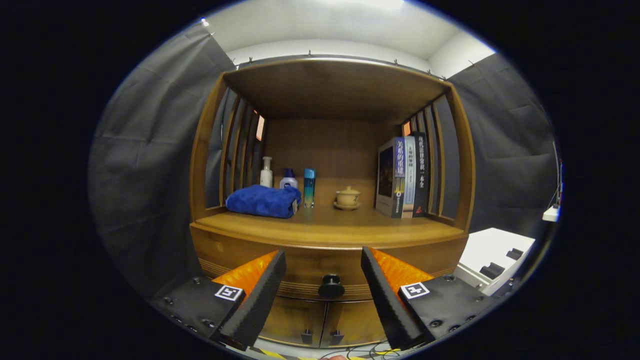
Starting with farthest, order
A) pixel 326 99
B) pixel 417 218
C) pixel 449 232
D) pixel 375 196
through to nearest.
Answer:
pixel 375 196, pixel 326 99, pixel 417 218, pixel 449 232

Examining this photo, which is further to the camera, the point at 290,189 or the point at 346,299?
the point at 290,189

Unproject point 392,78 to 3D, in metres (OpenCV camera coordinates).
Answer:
(0.167, -0.302, 0.285)

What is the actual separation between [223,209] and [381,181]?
19.44 inches

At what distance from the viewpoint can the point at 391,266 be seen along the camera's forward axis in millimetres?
105

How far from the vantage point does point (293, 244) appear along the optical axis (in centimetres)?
23.7

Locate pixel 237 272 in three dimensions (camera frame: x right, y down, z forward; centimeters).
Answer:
(-6.4, 7.3, 9.3)

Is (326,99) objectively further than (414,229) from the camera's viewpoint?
Yes

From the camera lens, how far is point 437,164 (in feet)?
1.186

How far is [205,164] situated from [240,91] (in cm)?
28.0

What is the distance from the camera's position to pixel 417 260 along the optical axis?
0.228 meters

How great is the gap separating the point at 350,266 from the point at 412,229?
17.2 cm

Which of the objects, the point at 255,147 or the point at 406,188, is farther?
the point at 255,147

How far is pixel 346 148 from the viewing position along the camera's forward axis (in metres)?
0.618

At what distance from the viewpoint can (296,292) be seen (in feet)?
0.761

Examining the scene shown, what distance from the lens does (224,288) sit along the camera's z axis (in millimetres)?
62

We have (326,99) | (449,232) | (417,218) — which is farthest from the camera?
(326,99)

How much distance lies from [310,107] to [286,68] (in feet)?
0.776

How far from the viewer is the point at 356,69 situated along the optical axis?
0.903 feet

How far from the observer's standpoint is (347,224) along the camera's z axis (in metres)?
0.359

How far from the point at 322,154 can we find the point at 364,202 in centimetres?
26.6

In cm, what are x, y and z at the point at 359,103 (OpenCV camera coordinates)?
(11.4, -30.9, 46.0)

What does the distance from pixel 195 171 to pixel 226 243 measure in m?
0.173
